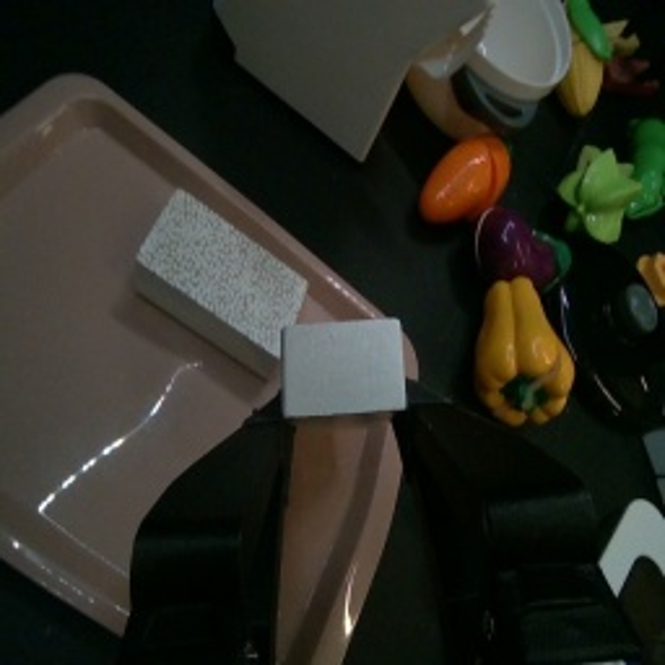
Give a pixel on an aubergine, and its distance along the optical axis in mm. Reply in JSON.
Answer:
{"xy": [513, 248], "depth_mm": 245}

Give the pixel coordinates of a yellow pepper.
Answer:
[518,351]

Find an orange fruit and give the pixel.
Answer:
[466, 177]

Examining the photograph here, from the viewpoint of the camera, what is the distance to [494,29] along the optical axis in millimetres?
299

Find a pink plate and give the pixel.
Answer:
[105, 183]
